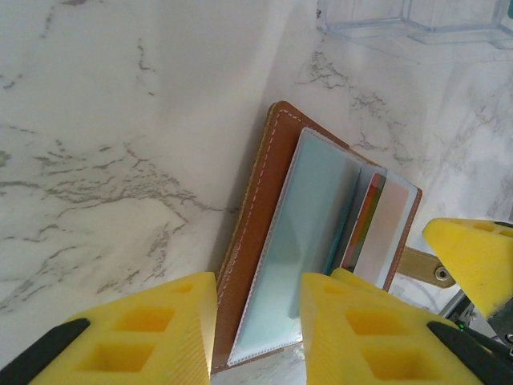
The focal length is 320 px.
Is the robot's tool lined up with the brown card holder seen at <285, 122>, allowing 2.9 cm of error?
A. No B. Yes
A. No
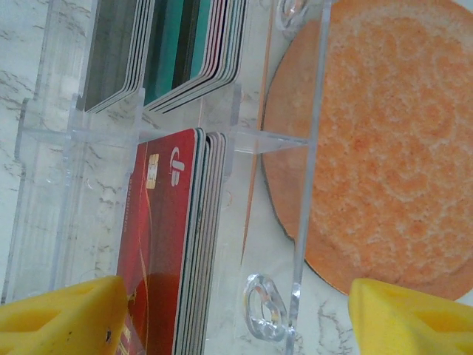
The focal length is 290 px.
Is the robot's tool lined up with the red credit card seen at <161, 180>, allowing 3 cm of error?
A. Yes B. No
B. No
